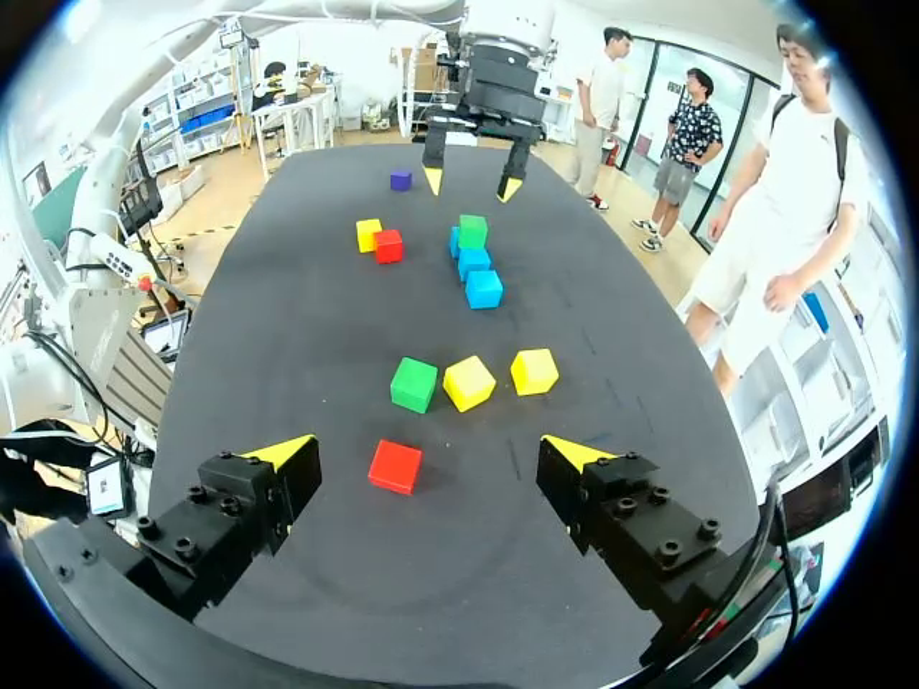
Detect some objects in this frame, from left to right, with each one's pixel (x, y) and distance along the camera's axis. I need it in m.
- white table: [318, 105]; 1.586 m
- yellow cube: [366, 230]; 0.357 m
- red cube: [388, 243]; 0.343 m
- red cube: [395, 467]; 0.190 m
- purple cube: [401, 181]; 0.477 m
- green cube: [414, 383]; 0.232 m
- yellow cube: [468, 383]; 0.236 m
- green cube: [473, 233]; 0.329 m
- blue cube: [476, 259]; 0.339 m
- blue cube: [483, 287]; 0.308 m
- yellow cube: [533, 372]; 0.248 m

